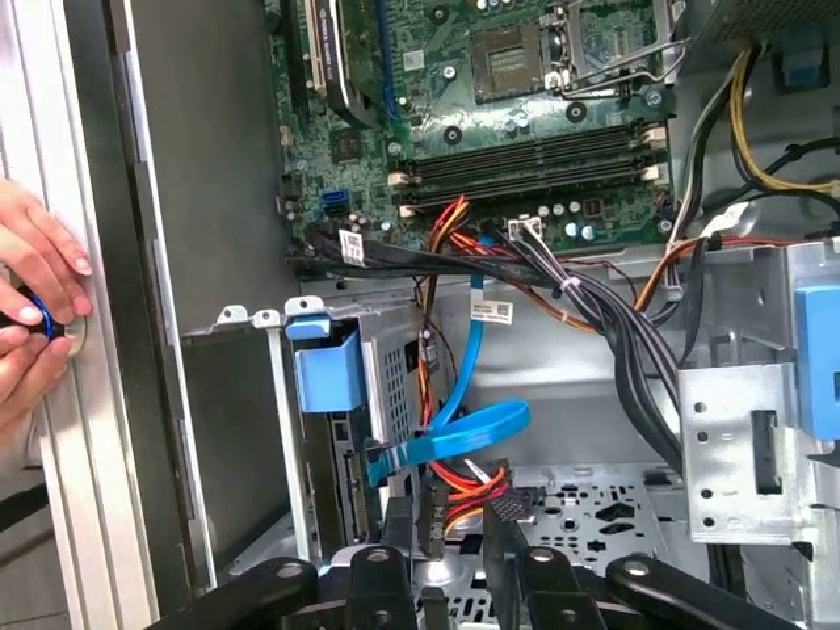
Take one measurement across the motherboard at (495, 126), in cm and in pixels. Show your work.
True span ~ 24.3 cm
Edges: (280, 126), (666, 126)
Apparent span = 666 - 280 = 386 px
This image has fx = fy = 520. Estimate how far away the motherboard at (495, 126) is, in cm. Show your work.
Distance from the camera = focal length * true span / apparent span = 520 * 24.3 / 386 = 32.7 cm
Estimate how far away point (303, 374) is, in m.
0.214
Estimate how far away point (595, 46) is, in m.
0.300
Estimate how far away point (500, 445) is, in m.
0.355
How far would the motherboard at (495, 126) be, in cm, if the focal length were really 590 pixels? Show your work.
Distance from the camera = focal length * true span / apparent span = 590 * 24.3 / 386 = 37.1 cm
